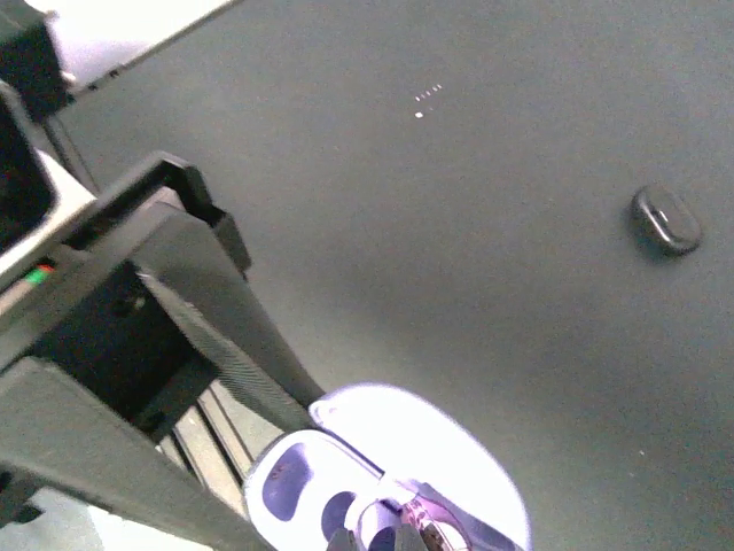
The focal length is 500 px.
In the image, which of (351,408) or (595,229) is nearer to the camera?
(351,408)

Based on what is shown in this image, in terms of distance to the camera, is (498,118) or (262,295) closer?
(262,295)

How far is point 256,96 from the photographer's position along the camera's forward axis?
0.531 metres

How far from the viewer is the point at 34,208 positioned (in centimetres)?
9.5

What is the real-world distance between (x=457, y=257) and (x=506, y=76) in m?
0.209

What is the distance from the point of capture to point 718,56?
19.20 inches

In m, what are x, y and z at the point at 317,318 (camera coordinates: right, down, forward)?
(-0.043, 0.037, 0.433)

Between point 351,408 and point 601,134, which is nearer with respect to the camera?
point 351,408

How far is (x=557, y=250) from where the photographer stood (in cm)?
43.2

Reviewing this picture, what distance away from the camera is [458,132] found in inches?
19.19

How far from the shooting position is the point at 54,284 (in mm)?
116

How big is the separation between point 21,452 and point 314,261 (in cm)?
35.9

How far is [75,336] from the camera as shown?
0.384 ft

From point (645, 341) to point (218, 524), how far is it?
1.261ft

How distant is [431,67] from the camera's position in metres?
0.521

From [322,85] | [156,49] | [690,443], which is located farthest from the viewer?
[156,49]

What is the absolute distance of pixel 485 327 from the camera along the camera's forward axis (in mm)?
414

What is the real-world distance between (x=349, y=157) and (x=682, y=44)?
1.168ft

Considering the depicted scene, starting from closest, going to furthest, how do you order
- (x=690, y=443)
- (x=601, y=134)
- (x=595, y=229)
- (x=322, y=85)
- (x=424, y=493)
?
(x=424, y=493) < (x=690, y=443) < (x=595, y=229) < (x=601, y=134) < (x=322, y=85)

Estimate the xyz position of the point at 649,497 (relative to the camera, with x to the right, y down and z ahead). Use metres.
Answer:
(0.204, 0.160, 0.356)

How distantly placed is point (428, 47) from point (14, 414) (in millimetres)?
529

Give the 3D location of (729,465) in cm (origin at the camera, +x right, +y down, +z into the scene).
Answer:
(26.4, 13.8, 35.8)

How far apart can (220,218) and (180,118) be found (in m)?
0.433
